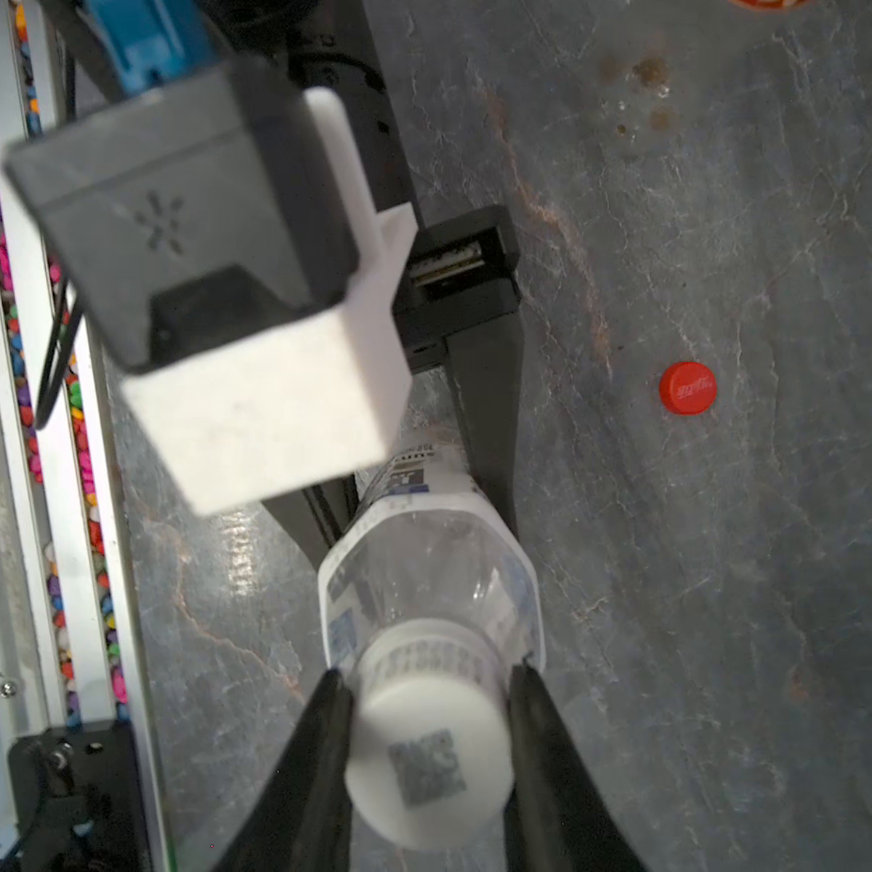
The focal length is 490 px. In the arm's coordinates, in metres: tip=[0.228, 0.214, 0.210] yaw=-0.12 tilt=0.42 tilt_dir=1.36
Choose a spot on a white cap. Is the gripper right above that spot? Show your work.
White cap: pixel (426, 761)
Going straight down, the gripper lands at: (425, 702)
Gap right in the picture ≈ -0.001 m
Gap up in the picture ≈ -0.001 m
Picture right, in the arm's axes = (cos(yaw), sin(yaw)) = (cos(-0.12), sin(-0.12)) = (0.993, -0.120)
Picture up, in the arm's axes = (-sin(yaw), cos(yaw)) = (0.120, 0.993)
Move = gap right × picture right + gap up × picture up = -0.001 × (0.993, -0.120) + (-0.001) × (0.120, 0.993) = (-0.001, -0.001) m
Target = tip + move = (0.228, 0.214) + (-0.001, -0.001) = (0.227, 0.213) m
Length of the move = √((-0.001)² + (-0.001)²) = 0.001 m
Lined up (within 0.02 m)? 0.001 < 0.02, so yes
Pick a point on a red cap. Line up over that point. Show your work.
Red cap: pixel (687, 387)
Going straight down, the gripper lands at: (425, 702)
Gap right in the picture ≈ 0.159 m
Gap up in the picture ≈ 0.062 m
Picture right, in the arm's axes = (cos(yaw), sin(yaw)) = (cos(-0.12), sin(-0.12)) = (0.993, -0.120)
Picture up, in the arm's axes = (-sin(yaw), cos(yaw)) = (0.120, 0.993)
Move = gap right × picture right + gap up × picture up = 0.159 × (0.993, -0.120) + 0.062 × (0.120, 0.993) = (0.165, 0.042) m
Target = tip + move = (0.228, 0.214) + (0.165, 0.042) = (0.393, 0.256) m
Length of the move = √(0.165² + 0.042²) = 0.170 m
Lined up to begin with (within 0.02 m)? 0.170 ≥ 0.02, so no
